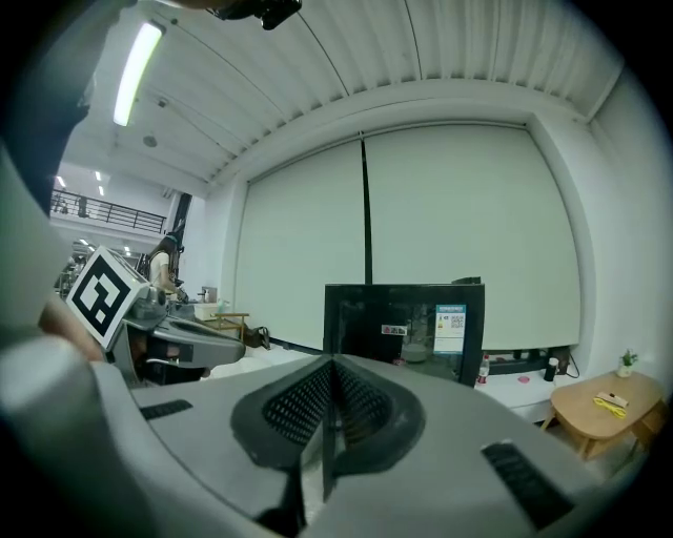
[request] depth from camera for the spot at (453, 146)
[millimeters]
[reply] Its depth is about 940 mm.
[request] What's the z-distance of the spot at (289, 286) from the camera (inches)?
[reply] Depth: 58 in.
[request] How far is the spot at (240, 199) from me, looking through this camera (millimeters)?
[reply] 1817 mm or so.
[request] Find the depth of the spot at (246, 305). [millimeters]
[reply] 1751 mm from the camera.
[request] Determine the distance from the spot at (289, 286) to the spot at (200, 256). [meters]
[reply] Around 1.77 m.
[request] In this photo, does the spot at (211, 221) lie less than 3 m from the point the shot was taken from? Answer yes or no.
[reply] yes
